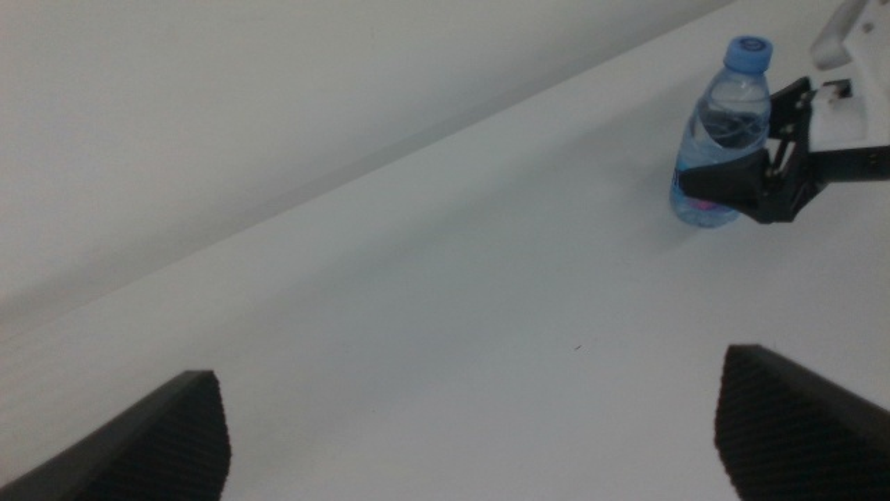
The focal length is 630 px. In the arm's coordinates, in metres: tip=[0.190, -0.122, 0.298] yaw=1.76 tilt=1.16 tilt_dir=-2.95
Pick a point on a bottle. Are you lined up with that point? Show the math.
Bottle: at (723, 127)
Where the gripper would land, going straight down: below the image
Gap right in the image ~ 0.209 m
Gap up in the image ~ 0.343 m
Image right, in the arm's axes = (cos(yaw), sin(yaw)) = (cos(1.76), sin(1.76)) = (-0.188, 0.982)
Image up, in the arm's axes = (-sin(yaw), cos(yaw)) = (-0.982, -0.188)
Move = gap right * image right + gap up * image up = 0.209 * (-0.188, 0.982) + 0.343 * (-0.982, -0.188) = (-0.376, 0.141) m
Goal = tip + move = (0.190, -0.122) + (-0.376, 0.141) = (-0.186, 0.019) m
Length of the move = sqrt((-0.376)**2 + 0.141**2) = 0.402 m
Lined up (within 0.02 m)? 0.402 >= 0.02, so no
